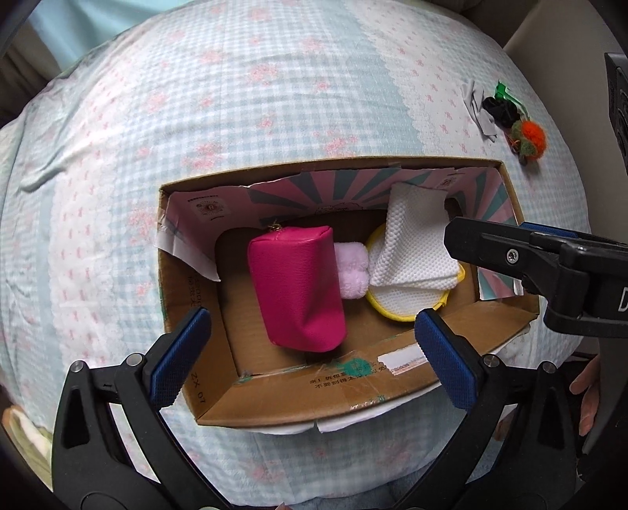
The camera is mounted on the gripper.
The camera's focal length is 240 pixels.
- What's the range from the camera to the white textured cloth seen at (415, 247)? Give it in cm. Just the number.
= 23.0
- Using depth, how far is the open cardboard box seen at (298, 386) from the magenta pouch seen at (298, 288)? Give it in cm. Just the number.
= 8.1
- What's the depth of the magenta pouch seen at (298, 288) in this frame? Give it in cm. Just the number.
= 18.1
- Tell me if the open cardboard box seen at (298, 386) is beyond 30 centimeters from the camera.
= No.
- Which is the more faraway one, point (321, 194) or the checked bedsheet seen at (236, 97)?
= checked bedsheet seen at (236, 97)
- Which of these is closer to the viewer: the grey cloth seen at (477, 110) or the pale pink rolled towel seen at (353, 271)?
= pale pink rolled towel
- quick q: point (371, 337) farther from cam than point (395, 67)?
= No.
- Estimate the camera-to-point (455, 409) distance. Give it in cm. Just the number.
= 23.2
